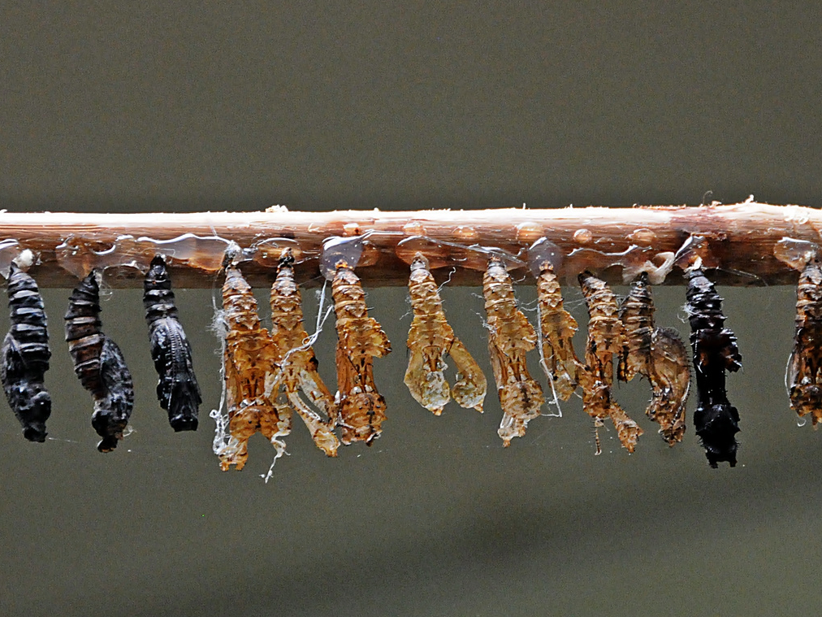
The golden chrysalis near x=510, y=353 appears at a camera distance of 18cm.
Seen from the camera, the hanging chrysalis near x=300, y=359 lies at a depth of 18cm.
Of the two, the surface at x=551, y=328 and the surface at x=54, y=488, the farther is the surface at x=54, y=488.
The black chrysalis near x=711, y=368 sits 18cm from the camera.
In camera coordinates, the surface at x=129, y=262 has a depth of 18cm.
